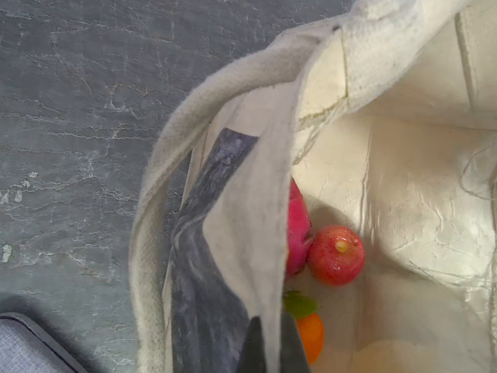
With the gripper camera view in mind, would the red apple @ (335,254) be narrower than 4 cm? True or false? False
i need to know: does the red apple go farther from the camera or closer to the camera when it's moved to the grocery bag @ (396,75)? Closer
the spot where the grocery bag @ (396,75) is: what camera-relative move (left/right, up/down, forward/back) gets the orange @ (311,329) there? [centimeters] Right by 0.6 cm, up by 18.2 cm, back by 17.4 cm
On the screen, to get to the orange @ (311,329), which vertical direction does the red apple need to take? Down
